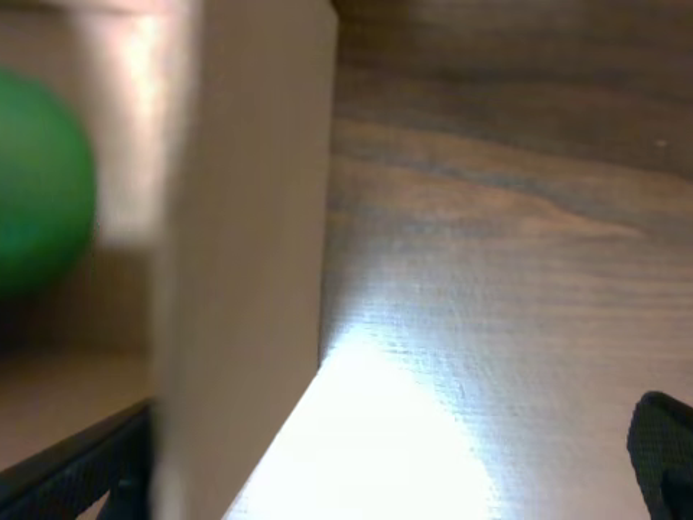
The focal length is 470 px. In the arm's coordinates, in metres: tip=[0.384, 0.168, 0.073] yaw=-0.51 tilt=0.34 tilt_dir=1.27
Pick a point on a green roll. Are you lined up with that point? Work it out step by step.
Green roll: pixel (19, 146)
Going straight down, the gripper lands at: (421, 329)
Offset right in the image ≈ -0.125 m
Offset up in the image ≈ 0.064 m
Image right, in the arm's axes = (cos(yaw), sin(yaw)) = (cos(-0.51), sin(-0.51)) = (0.873, -0.488)
Image up, in the arm's axes = (-sin(yaw), cos(yaw)) = (0.488, 0.873)
Move = offset right × image right + offset up × image up = -0.125 × (0.873, -0.488) + 0.064 × (0.488, 0.873) = (-0.078, 0.117) m
Target = tip + move = (0.384, 0.168) + (-0.078, 0.117) = (0.306, 0.285) m
Distance to move = √((-0.078)² + 0.117²) = 0.141 m
Lined up (within 0.02 m)? 0.141 ≥ 0.02, so no
